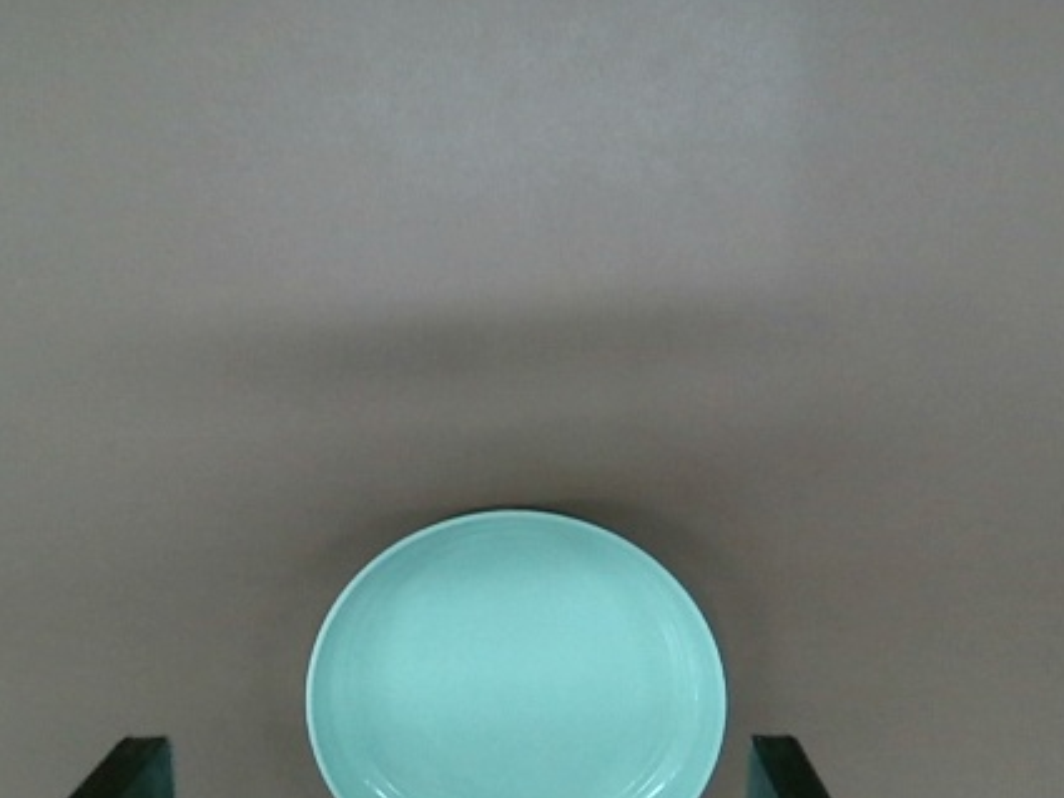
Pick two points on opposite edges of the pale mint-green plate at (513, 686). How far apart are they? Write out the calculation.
True span ≈ 19.7 cm
Edges: (307, 701), (723, 701)
Apparent span = 723 - 307 = 416 px
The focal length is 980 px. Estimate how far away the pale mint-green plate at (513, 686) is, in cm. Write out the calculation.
Distance from the camera = focal length · true span / apparent span = 980 · 19.7 / 416 = 46.4 cm
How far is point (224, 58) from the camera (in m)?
0.427
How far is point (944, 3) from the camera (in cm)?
41.8
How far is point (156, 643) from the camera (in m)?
0.482
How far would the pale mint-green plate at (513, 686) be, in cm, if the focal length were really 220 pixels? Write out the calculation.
Distance from the camera = focal length · true span / apparent span = 220 · 19.7 / 416 = 10.4 cm
